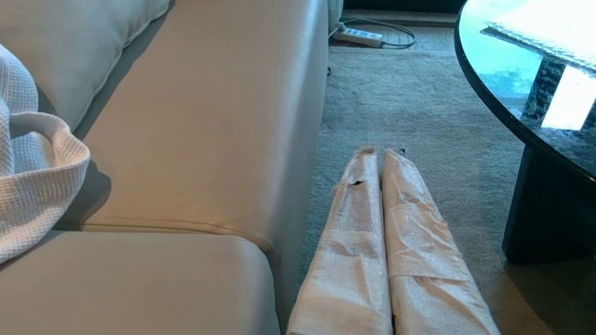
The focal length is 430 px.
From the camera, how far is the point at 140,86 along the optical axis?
1.943 ft

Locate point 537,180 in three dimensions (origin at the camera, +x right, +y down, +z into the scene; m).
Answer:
(0.398, 0.021, 0.680)

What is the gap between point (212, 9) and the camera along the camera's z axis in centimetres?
76.3

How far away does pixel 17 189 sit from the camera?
40.9 centimetres

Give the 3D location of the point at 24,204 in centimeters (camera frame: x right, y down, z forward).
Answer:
(-24.7, 3.5, 41.4)

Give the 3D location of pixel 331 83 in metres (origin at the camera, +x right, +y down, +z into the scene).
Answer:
(0.115, -0.274, 1.426)

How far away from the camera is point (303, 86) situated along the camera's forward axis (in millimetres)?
647

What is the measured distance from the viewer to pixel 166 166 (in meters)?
0.49

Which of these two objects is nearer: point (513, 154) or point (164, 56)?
point (164, 56)

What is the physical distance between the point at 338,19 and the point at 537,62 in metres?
1.13

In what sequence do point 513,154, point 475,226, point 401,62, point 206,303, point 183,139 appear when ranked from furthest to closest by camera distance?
point 401,62 → point 513,154 → point 475,226 → point 183,139 → point 206,303

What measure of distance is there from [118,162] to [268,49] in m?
0.29

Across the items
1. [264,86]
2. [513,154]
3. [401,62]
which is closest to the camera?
[264,86]

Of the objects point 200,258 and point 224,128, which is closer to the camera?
point 200,258

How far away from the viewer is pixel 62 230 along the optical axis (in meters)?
0.44

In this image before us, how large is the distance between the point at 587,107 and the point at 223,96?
1.558ft

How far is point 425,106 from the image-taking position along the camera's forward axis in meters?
1.30

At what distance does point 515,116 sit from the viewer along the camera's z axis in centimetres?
52.2

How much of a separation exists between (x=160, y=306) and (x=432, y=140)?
0.97 m

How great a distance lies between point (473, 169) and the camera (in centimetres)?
108.2

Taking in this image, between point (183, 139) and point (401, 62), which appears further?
point (401, 62)

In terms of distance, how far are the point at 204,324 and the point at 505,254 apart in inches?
28.01

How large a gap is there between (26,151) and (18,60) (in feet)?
0.32
